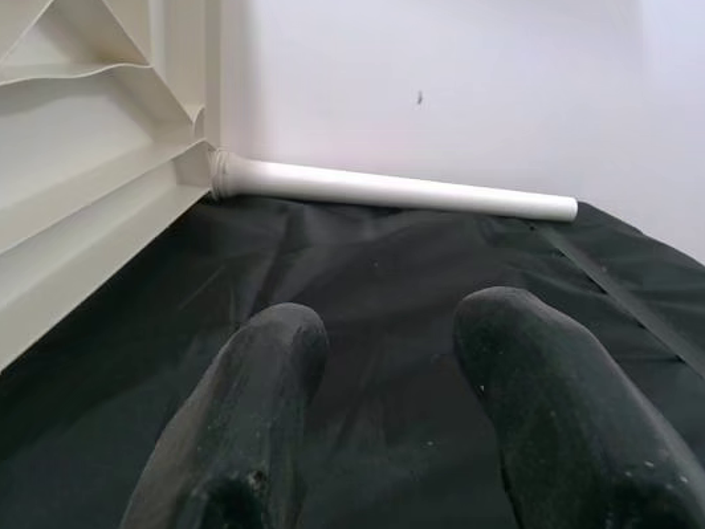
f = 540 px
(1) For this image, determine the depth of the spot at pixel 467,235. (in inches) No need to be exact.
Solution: 19 in
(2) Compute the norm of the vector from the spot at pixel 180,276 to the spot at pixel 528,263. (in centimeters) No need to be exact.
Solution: 26 cm
